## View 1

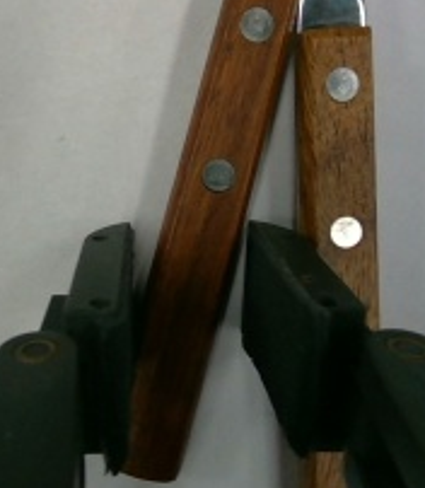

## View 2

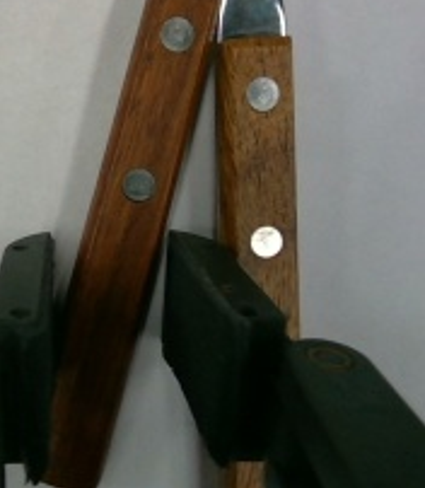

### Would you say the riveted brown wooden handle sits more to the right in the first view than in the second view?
yes

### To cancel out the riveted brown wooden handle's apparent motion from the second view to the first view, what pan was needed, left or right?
right

